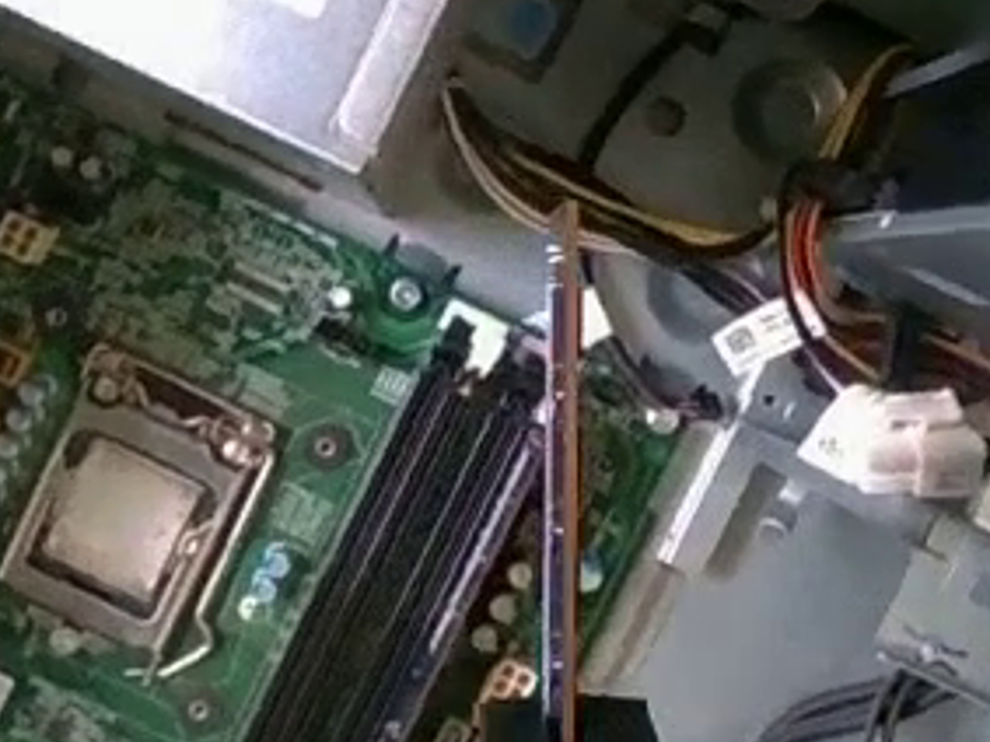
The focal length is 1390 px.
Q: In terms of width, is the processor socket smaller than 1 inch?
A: no
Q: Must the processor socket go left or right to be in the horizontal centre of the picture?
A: right
